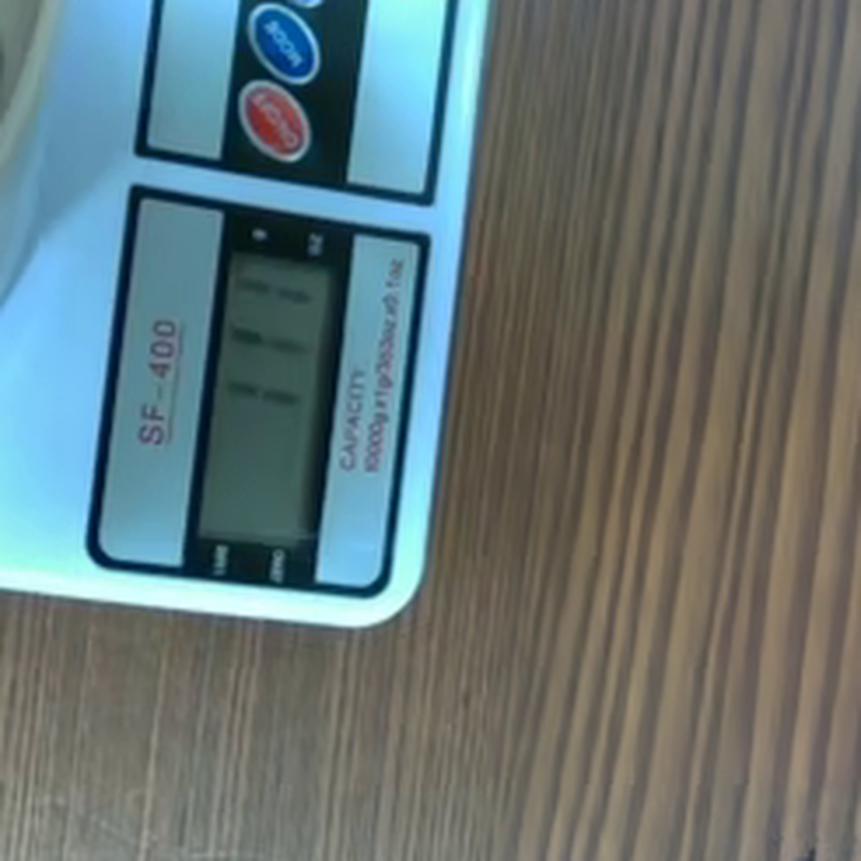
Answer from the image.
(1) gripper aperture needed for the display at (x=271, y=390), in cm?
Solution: The real width of the display at (x=271, y=390) is roughly 2.0 cm.
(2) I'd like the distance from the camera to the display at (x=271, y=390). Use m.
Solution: The distance between the lens and the display at (x=271, y=390) is 0.205 m.
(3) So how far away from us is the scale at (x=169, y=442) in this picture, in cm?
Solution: From the viewpoint of this photo, the scale at (x=169, y=442) is 20.2 cm away.
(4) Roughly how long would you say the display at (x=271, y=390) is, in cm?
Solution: The longest side of the display at (x=271, y=390) is approximately 5.2 cm.
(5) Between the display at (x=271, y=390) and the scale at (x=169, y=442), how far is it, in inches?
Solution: The actual distance between the scale at (x=169, y=442) and the display at (x=271, y=390) is close to 0.8 in.
